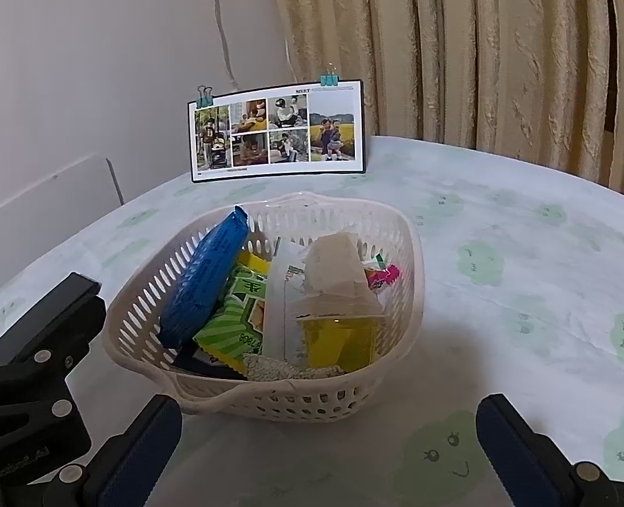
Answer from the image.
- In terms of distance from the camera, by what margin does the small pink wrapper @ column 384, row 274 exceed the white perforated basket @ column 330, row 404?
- 0.074 metres
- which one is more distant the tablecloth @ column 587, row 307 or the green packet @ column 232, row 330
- the tablecloth
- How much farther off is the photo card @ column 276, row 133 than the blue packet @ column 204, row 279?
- 0.328 metres
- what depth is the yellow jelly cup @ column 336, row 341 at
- 0.151 metres
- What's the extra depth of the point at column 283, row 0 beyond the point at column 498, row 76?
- 0.302 metres
